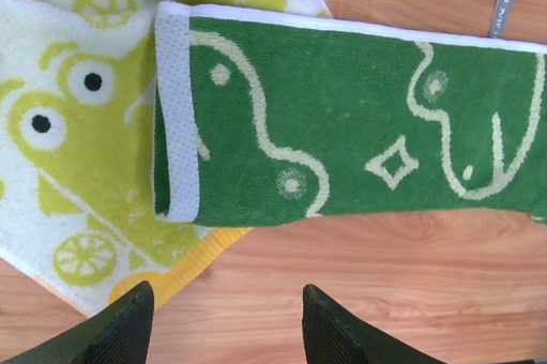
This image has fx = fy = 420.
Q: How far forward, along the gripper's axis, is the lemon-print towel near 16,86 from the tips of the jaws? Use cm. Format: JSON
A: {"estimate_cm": 11.1}
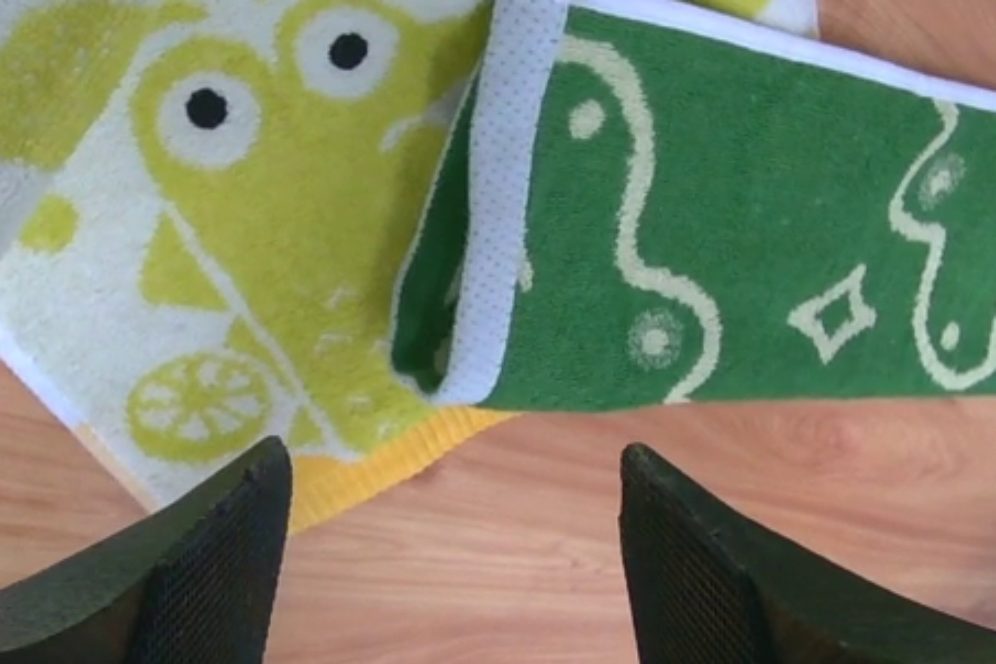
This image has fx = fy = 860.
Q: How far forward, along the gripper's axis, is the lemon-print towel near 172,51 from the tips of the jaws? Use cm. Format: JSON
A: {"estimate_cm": 8.8}
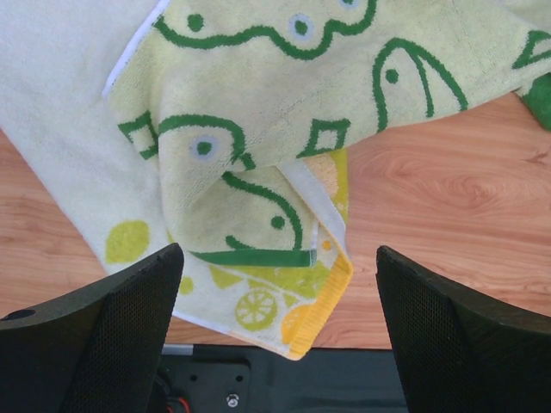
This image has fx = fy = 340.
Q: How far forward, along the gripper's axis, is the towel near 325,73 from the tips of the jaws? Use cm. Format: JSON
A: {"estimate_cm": 16.6}
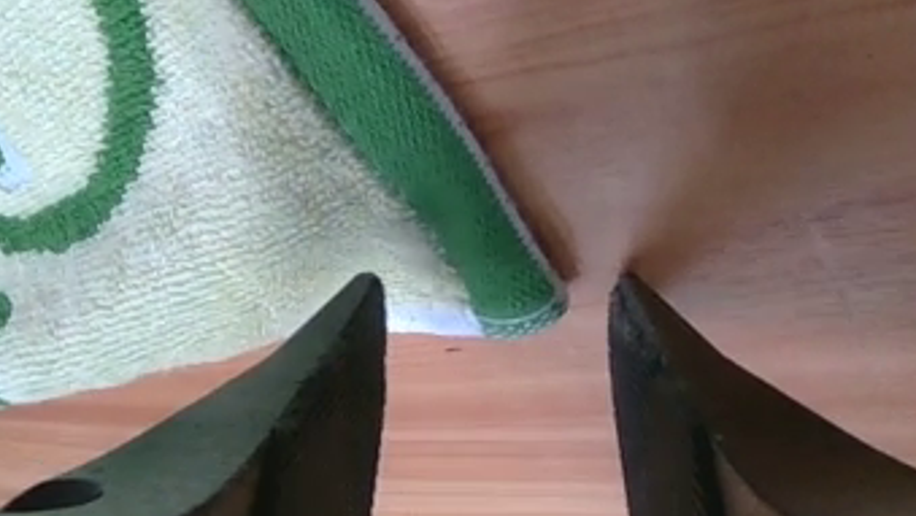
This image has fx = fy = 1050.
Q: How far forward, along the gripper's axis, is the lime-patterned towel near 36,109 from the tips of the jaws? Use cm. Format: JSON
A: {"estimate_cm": 2.7}
